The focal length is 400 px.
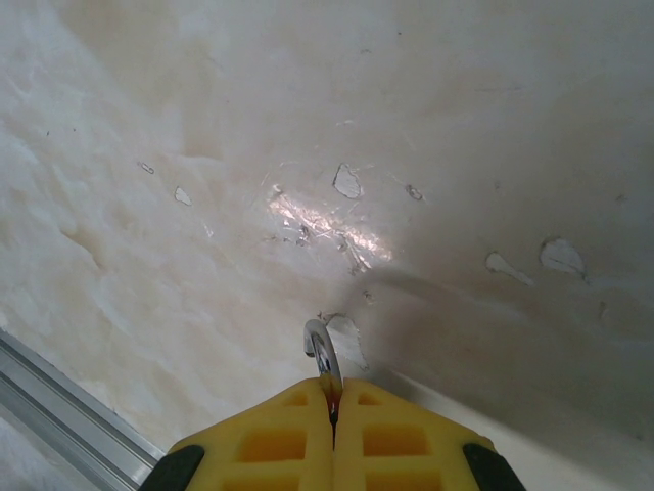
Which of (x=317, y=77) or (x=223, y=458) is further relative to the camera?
(x=317, y=77)

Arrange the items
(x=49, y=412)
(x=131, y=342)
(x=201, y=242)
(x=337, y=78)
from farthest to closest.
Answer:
1. (x=49, y=412)
2. (x=131, y=342)
3. (x=201, y=242)
4. (x=337, y=78)

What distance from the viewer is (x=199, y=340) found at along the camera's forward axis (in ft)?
0.454

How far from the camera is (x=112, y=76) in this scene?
0.120 meters

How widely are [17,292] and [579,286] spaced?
23.3 centimetres

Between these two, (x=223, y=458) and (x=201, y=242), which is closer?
(x=223, y=458)

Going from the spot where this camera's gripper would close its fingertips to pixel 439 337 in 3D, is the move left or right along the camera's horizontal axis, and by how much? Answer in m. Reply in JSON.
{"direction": "right", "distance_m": 0.026}

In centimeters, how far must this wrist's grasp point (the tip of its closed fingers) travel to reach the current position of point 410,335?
2.5

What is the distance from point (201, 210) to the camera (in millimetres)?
119

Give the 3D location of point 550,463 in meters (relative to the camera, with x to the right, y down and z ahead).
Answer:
(0.051, 0.049, 0.092)

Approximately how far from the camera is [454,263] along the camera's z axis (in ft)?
0.289

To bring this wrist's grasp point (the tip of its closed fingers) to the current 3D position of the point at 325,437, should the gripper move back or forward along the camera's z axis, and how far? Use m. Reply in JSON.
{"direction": "back", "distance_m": 0.026}

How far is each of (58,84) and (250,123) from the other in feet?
0.263

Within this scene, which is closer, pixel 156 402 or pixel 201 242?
pixel 201 242

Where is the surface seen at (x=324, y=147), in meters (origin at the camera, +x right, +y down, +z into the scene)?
(-0.001, -0.024, 0.094)

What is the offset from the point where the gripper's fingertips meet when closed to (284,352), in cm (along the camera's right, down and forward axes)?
(-1.3, -0.4, 2.8)

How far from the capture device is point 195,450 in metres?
0.063

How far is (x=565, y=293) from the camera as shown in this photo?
7.9 centimetres

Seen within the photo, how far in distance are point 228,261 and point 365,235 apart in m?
0.046

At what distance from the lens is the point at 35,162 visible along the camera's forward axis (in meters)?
0.153

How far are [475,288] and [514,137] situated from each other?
0.106 feet

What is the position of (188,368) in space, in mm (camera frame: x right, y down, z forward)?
(-51, 44, 147)

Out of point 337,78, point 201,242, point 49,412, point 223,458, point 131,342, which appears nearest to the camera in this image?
point 223,458

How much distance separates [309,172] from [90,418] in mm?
188

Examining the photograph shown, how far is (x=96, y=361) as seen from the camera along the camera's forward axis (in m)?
0.178

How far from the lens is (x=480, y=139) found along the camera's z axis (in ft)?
0.256
